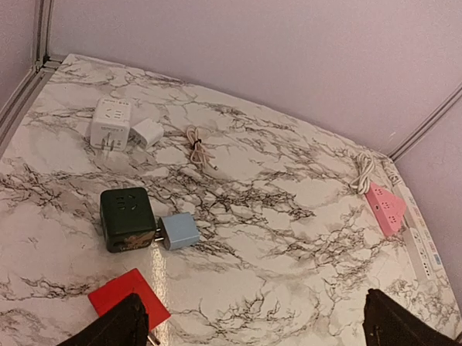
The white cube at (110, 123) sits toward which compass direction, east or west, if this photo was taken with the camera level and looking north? west
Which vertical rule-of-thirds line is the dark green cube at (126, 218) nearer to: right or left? left
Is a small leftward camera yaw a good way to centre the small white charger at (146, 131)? yes
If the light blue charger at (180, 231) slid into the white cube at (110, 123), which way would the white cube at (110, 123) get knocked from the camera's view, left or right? left
